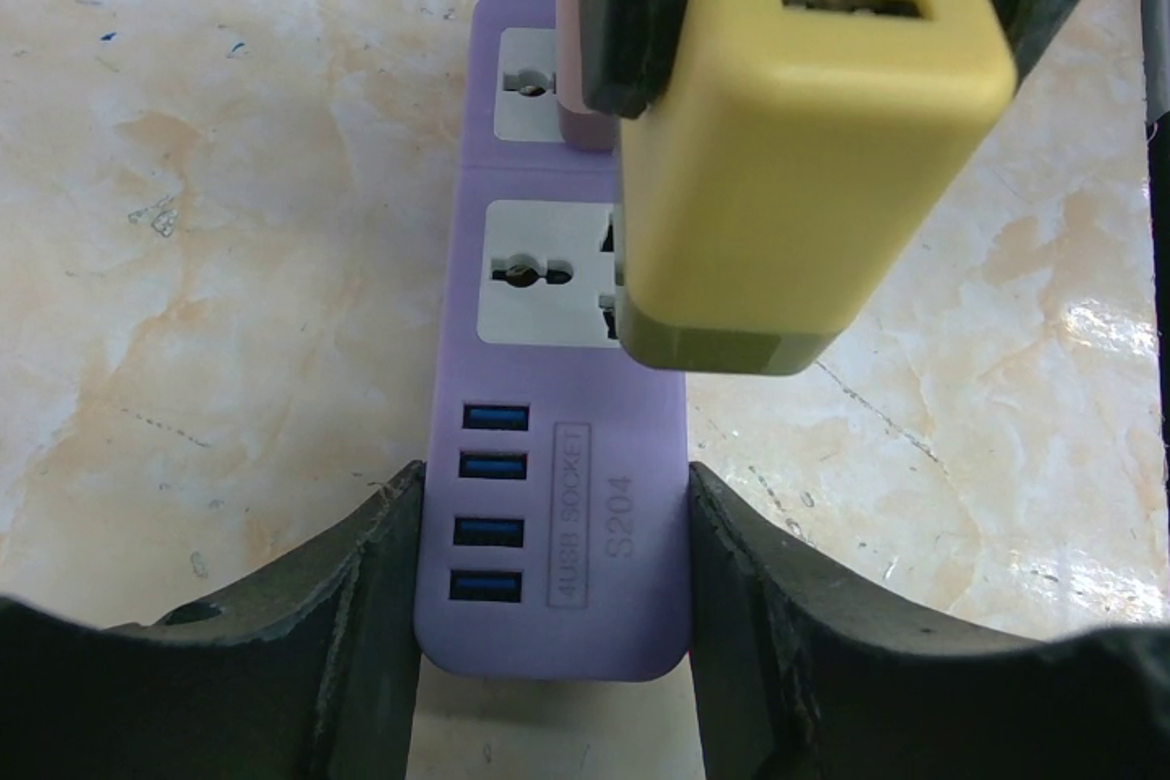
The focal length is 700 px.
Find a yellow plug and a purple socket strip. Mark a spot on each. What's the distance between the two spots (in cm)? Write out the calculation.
Yellow plug: pixel (795, 153), depth ≈ 5.5 cm
Purple socket strip: pixel (551, 577), depth ≈ 12.3 cm
Gap in the image plane ≈ 5.5 cm
Depth gap = 12.3 - 5.5 = 6.8 cm
Straight-line distance = sqrt(gap in the image plane^2 + depth gap^2) = sqrt(5.5^2 + 6.8^2) = 8.7 cm
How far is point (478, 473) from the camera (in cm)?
13.1
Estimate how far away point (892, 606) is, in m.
0.08
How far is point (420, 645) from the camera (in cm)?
12.0
